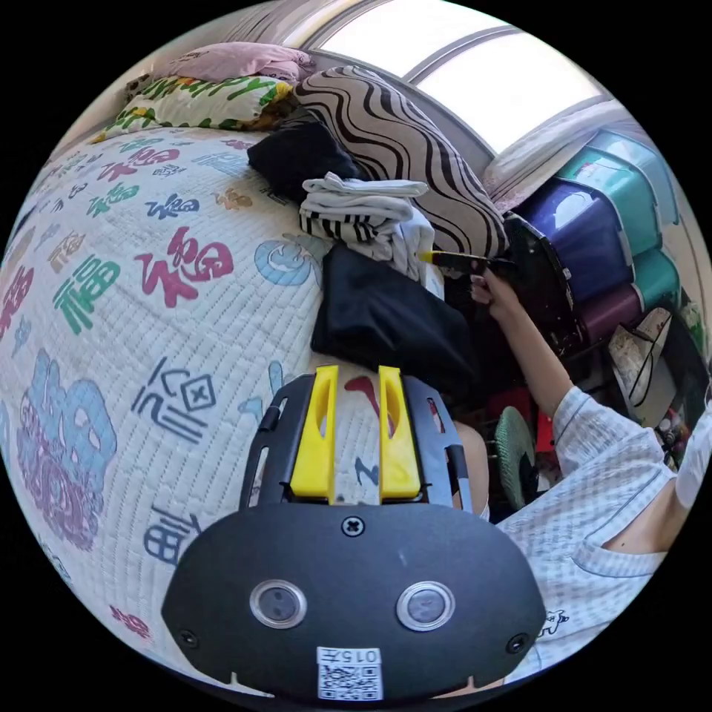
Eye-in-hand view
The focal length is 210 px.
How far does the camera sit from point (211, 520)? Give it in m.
0.110 m
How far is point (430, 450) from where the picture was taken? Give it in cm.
7.1 cm
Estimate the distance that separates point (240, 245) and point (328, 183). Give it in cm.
16.6 cm
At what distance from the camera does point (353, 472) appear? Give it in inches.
8.0 in
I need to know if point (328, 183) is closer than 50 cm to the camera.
yes
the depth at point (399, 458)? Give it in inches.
2.7 in
